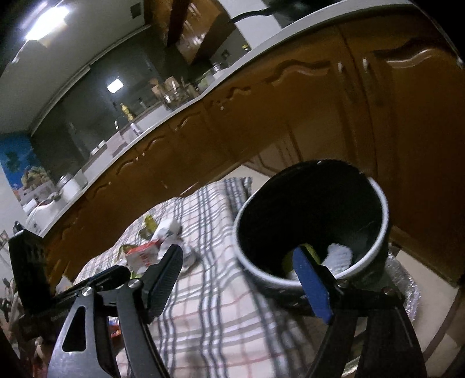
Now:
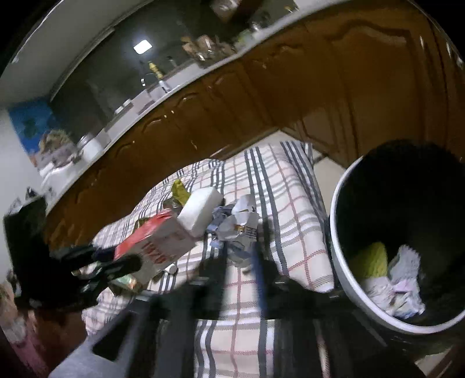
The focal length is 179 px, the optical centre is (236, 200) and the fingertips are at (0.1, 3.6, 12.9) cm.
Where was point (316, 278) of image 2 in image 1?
[226, 261]
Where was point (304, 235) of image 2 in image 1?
[224, 238]
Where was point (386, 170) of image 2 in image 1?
[286, 188]
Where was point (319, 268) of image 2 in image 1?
[228, 255]
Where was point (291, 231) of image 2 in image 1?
[218, 238]
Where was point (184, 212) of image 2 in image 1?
[154, 238]
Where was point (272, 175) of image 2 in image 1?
[213, 205]
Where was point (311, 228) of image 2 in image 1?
[227, 234]
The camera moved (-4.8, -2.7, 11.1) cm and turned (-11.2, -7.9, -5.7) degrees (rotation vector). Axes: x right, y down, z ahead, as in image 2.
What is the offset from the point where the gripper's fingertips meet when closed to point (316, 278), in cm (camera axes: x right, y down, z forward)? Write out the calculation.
In image 1: (226, 261)
Lens distortion: too large to triangulate
Estimated depth ≈ 12.0 cm
Right of the camera ≈ 6.2 cm
Down from the camera ≈ 6.1 cm
From the fingertips = (right, down, depth) − fingertips = (6.2, 6.1, 12.0) − (0.1, 3.6, 12.9) = (6.1, 2.5, -0.9) cm
Between the fingers? no
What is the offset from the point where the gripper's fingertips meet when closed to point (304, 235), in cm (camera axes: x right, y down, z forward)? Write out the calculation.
In image 1: (224, 238)
Lens distortion: too large to triangulate
Estimated depth ≈ 15.6 cm
Right of the camera ≈ 6.4 cm
Down from the camera ≈ 3.2 cm
From the fingertips = (right, down, depth) − fingertips = (6.4, 3.2, 15.6) − (0.1, 3.6, 12.9) = (6.3, -0.4, 2.7) cm
Between the fingers? no
